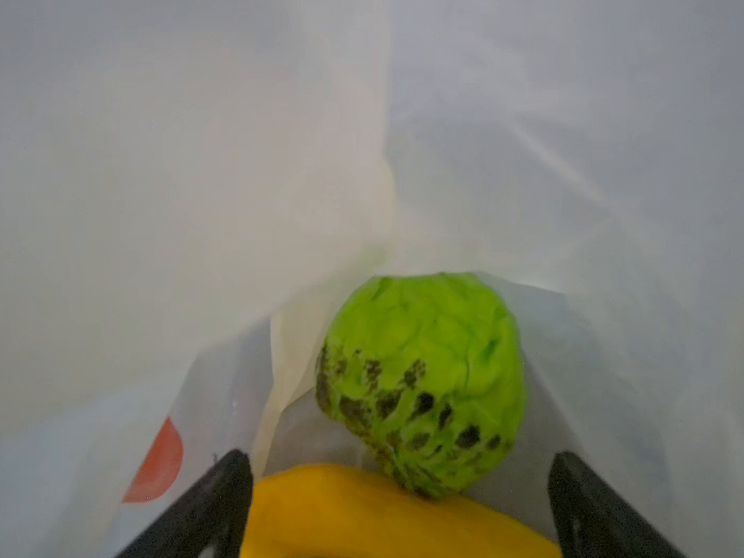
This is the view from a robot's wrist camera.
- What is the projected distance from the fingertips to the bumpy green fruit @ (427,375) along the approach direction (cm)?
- The approach depth from the fingertips to the bumpy green fruit @ (427,375) is about 2.3cm.
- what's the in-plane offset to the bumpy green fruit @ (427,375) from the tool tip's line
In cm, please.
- For a straight-on approach to the bumpy green fruit @ (427,375), shift the end effector 0.9cm to the right and 0.8cm up.
